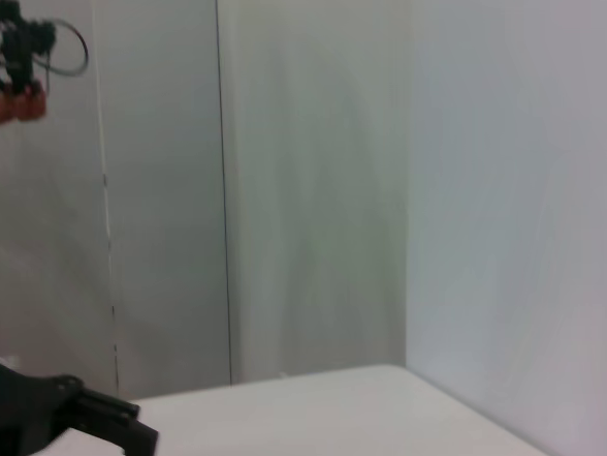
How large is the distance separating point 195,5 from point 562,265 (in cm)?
170.6

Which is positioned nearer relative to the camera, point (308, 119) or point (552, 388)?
point (552, 388)

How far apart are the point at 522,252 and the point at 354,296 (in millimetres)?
659

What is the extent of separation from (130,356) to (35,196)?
635 millimetres

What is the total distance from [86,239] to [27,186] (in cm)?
24.8

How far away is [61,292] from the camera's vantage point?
7.045 ft

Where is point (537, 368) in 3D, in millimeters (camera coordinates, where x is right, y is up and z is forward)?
(237, -142, 635)

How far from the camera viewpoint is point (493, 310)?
69.6 centimetres

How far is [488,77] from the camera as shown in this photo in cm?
66.0

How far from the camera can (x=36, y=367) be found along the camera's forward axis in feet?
7.094

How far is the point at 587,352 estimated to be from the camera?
56.7cm

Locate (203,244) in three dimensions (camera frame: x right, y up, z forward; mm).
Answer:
(-349, -58, 2194)

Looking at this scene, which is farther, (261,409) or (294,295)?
(294,295)

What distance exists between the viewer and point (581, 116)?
1.798 feet

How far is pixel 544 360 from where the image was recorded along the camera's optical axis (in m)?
0.624

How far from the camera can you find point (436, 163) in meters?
0.775

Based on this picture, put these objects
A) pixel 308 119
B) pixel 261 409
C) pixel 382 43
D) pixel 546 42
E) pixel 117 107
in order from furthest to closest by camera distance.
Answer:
pixel 117 107, pixel 308 119, pixel 382 43, pixel 261 409, pixel 546 42

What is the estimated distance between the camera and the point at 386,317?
1.167 meters

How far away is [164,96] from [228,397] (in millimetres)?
1476

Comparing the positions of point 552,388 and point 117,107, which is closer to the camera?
point 552,388

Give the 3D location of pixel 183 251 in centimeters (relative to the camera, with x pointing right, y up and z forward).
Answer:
(-42.0, -8.3, 219.2)

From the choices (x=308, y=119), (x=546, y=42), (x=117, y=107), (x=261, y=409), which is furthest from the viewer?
(x=117, y=107)

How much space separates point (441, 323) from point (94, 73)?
1616 millimetres
